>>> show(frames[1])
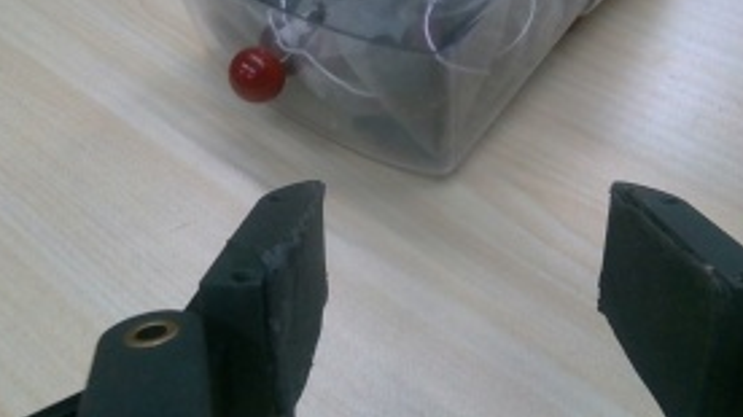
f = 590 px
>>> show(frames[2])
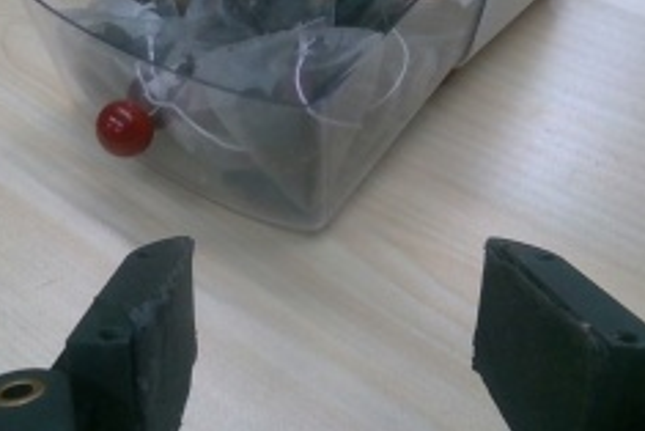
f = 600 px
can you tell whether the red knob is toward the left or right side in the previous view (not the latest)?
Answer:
left
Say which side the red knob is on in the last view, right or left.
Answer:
left
